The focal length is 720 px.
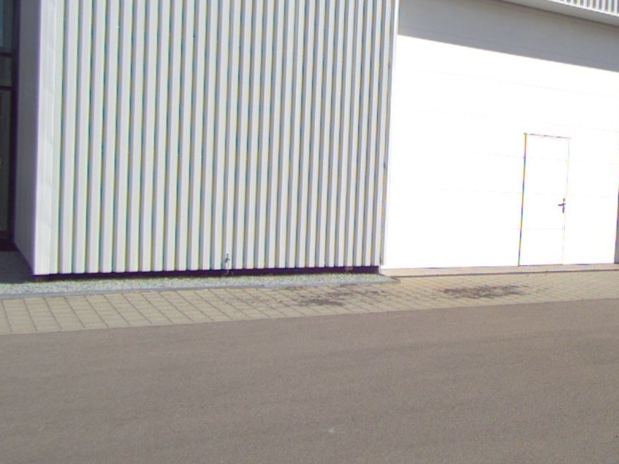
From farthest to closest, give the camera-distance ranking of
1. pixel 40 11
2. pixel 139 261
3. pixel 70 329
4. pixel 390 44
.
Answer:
pixel 390 44, pixel 139 261, pixel 40 11, pixel 70 329

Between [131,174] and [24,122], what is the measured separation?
173 cm

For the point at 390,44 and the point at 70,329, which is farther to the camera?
the point at 390,44

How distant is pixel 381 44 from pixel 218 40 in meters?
2.41

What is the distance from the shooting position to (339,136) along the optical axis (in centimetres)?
1009

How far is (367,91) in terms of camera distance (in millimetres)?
10207

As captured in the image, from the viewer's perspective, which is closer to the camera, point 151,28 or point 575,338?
point 575,338

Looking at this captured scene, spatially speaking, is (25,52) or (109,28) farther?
(25,52)

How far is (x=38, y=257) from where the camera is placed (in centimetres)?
864

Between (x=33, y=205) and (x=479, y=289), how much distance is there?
5.51m

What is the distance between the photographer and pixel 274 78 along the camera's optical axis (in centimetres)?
963

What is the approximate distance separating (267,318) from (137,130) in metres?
3.03

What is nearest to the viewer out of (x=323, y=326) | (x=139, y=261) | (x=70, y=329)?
(x=70, y=329)

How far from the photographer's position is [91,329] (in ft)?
22.1

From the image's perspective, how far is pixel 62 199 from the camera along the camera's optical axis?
28.5 ft

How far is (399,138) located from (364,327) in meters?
4.83

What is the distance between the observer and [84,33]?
28.2 feet

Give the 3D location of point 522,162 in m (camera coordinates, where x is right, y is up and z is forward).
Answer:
(3.78, 1.18, 12.37)

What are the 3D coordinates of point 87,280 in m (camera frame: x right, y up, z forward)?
(-2.56, -0.54, 8.78)

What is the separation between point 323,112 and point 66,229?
11.8 ft

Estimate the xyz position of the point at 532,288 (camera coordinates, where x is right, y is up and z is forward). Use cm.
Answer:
(308, -76, 968)

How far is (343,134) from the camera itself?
1015 centimetres

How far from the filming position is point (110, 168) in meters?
8.88
